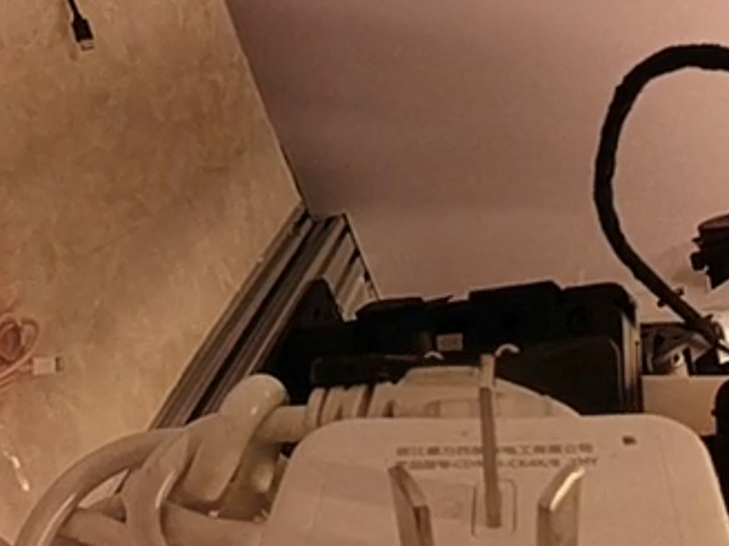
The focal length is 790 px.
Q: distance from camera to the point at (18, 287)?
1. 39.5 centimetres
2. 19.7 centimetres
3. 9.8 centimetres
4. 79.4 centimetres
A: 1.
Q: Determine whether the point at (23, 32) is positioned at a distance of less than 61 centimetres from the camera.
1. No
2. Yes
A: 2.
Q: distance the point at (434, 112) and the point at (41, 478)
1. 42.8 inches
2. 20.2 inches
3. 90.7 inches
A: 2.
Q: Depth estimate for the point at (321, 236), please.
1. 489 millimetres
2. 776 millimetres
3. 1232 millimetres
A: 2.
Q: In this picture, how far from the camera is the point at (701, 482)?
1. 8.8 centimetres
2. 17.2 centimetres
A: 1.
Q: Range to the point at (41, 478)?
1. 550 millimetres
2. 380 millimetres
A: 2.
